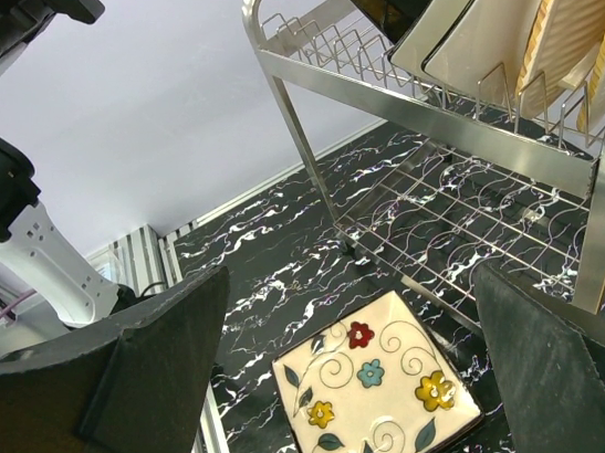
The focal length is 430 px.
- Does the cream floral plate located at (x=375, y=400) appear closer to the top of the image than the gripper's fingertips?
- No
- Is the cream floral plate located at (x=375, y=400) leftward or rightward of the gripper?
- Right
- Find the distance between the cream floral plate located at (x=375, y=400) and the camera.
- About 0.537 m
